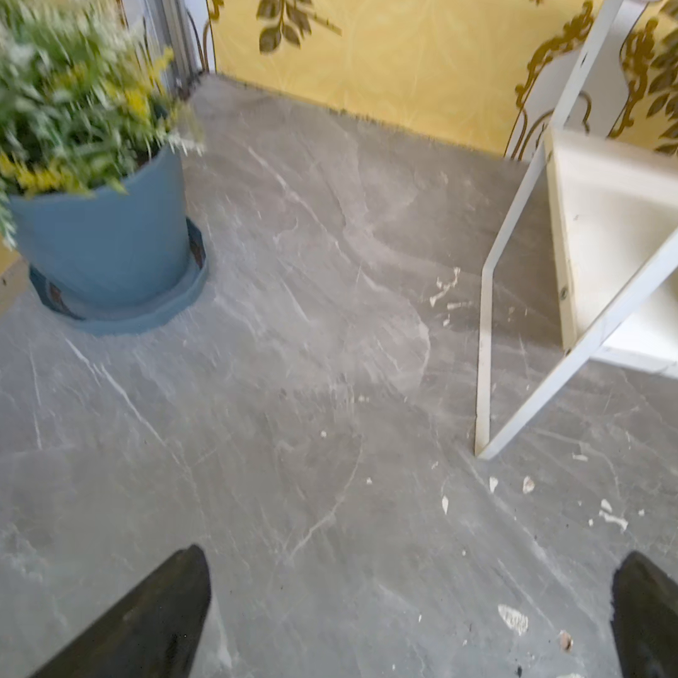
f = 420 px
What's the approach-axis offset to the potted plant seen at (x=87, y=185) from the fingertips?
About 20.7 centimeters
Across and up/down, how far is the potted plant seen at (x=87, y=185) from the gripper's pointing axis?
19.2 centimeters left and 4.8 centimeters up
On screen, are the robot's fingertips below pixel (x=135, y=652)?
No
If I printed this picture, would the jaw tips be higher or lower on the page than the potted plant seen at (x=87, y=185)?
Lower
